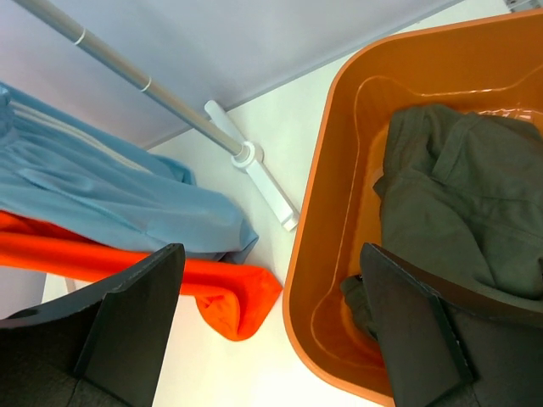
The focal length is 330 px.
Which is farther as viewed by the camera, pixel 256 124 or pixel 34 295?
pixel 34 295

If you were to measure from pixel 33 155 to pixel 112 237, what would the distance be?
0.377 feet

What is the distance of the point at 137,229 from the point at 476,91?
451 mm

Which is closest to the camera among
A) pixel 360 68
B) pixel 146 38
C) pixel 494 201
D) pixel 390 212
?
pixel 494 201

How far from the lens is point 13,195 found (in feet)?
0.904

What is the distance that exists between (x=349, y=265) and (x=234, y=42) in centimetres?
44.7

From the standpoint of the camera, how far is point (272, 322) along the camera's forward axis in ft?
1.691

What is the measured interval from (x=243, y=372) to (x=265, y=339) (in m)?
0.062

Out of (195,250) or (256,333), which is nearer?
(195,250)

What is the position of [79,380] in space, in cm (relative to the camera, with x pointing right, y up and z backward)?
(-4.2, -3.7, -7.1)

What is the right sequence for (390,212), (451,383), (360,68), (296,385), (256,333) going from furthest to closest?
(256,333) → (296,385) → (360,68) → (390,212) → (451,383)

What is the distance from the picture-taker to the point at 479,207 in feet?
1.054

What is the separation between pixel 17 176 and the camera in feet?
0.977

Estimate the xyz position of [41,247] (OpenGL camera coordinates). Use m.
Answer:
(-0.237, -0.041, -0.334)

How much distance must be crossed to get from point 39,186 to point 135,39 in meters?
0.388

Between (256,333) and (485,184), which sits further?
(256,333)

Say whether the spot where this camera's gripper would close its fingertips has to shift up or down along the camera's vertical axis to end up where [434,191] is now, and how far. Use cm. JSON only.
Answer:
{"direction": "up", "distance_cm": 3.6}

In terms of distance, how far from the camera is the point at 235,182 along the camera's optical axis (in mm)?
647

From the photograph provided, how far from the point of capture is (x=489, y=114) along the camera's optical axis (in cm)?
43.6

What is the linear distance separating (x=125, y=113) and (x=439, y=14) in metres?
0.652

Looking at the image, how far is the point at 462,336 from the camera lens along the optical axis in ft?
0.230

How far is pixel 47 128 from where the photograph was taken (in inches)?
16.49

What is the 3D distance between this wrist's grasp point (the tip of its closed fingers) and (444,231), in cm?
23.2

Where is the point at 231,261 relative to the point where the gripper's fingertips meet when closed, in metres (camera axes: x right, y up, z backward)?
(-0.075, -0.075, -0.431)

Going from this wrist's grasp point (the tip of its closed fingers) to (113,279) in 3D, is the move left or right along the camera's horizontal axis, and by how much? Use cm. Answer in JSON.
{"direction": "left", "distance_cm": 4.8}

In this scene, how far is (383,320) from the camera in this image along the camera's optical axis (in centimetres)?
12.0

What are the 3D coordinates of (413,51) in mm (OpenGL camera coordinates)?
(165, 186, -392)
